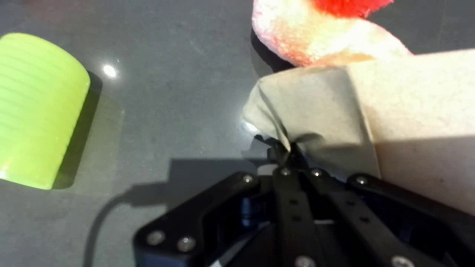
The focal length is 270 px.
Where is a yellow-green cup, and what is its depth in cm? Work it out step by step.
Pixel: (45, 81)
Endpoints: (45, 40), (45, 188)
Size in the image = 188 - 40 = 148 px
Real size: about 9.5 cm
Distance = focal length * real size / size in the image = 270 * 9.5 / 148 = 17.3 cm
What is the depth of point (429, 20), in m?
0.235
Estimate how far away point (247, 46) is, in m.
0.233
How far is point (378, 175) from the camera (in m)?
0.127
